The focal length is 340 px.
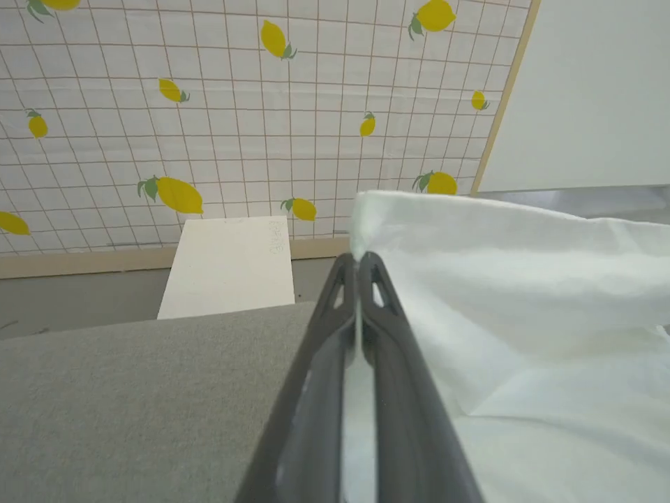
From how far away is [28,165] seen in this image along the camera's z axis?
0.632 m

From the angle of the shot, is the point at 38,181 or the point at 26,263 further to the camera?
the point at 26,263

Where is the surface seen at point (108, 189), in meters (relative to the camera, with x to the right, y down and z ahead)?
(-0.455, -0.124, 0.692)

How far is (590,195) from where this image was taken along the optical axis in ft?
4.193

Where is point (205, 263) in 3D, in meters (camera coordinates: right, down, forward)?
(-0.251, 0.022, 0.675)

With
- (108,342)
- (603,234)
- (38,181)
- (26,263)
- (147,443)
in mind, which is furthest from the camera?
(26,263)

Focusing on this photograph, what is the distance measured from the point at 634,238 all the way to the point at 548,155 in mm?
1030

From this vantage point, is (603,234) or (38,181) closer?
(603,234)

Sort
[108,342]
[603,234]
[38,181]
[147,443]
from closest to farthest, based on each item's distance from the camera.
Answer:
[603,234], [147,443], [108,342], [38,181]

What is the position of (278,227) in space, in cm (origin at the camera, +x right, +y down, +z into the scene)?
(-12.6, -5.5, 77.2)

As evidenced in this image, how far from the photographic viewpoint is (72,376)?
264mm

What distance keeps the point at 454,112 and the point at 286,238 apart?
0.445m

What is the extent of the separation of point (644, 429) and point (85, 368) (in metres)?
0.425

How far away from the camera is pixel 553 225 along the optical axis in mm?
181

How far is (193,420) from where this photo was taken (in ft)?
0.774

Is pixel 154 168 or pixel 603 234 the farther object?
pixel 154 168

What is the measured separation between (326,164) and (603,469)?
648 millimetres

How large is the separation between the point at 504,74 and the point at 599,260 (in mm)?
636

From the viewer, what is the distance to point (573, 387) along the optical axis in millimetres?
261

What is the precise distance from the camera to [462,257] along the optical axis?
0.552ft

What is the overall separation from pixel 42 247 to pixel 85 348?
0.641 metres

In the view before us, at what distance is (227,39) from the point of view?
559 millimetres

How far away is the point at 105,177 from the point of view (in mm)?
675
